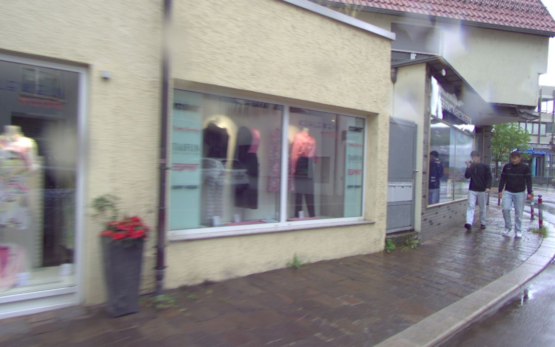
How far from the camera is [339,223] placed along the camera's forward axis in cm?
586

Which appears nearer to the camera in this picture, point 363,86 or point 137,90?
point 137,90

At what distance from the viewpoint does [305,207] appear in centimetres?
673

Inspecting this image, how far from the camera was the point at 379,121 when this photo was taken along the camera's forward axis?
6514 mm

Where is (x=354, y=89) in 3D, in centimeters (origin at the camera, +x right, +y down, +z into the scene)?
(121, -129, 603)

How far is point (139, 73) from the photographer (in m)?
4.00

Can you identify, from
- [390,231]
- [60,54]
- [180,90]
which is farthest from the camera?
[390,231]

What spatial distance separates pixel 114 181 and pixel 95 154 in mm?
337

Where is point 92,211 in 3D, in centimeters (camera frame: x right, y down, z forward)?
(-187, 37, 371)

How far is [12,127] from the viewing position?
3.73 m

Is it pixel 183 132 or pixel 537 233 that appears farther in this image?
pixel 537 233

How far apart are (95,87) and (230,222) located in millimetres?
2618

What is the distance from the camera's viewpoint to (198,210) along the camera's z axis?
467 cm

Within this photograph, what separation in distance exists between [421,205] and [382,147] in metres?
1.74

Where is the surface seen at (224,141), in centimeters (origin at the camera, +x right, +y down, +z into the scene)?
(-75, -44, 524)

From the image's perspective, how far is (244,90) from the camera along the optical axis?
4953 mm

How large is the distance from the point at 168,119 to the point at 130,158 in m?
0.60

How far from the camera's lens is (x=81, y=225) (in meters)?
3.65

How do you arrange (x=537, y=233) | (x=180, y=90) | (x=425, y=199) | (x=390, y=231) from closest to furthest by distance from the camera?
(x=180, y=90)
(x=390, y=231)
(x=425, y=199)
(x=537, y=233)

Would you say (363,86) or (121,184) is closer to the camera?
(121,184)

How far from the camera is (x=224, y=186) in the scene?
18.6 ft

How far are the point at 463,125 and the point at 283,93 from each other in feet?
23.3

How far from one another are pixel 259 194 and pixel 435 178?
13.9ft
